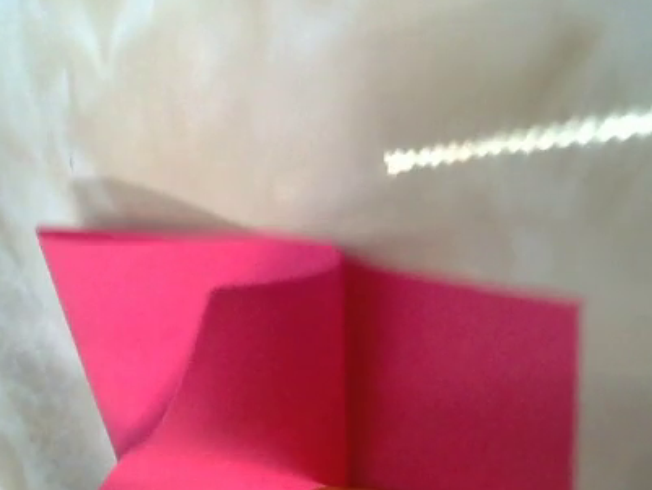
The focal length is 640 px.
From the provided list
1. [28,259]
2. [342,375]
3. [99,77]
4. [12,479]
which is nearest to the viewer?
[342,375]

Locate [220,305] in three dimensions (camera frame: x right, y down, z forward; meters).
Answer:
(-0.015, 0.009, 0.092)

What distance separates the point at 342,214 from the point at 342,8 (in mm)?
23

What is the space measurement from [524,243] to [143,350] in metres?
0.073

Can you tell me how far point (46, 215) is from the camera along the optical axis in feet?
0.438

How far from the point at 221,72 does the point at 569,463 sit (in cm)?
6.3

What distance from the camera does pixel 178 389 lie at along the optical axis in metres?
0.106

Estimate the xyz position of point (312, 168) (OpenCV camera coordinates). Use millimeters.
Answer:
(-2, -9, 79)

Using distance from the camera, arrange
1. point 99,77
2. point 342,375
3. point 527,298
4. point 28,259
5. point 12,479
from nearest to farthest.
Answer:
point 527,298 → point 342,375 → point 99,77 → point 28,259 → point 12,479

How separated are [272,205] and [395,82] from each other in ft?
0.085

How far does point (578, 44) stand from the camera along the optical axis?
0.054 m

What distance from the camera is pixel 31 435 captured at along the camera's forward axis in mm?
183

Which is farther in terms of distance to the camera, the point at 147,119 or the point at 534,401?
the point at 147,119

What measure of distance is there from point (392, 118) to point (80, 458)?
0.134 m

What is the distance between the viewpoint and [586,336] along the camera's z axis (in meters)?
0.060

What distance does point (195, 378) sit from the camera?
10.1cm

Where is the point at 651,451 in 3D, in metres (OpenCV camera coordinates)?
(0.031, 0.020, 0.059)

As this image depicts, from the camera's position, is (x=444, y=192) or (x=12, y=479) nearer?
(x=444, y=192)

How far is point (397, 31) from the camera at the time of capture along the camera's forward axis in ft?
0.216

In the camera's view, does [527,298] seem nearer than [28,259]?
Yes

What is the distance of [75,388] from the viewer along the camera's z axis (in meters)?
0.150

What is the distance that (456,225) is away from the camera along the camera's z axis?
6.7 cm

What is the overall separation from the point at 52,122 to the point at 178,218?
0.123 ft
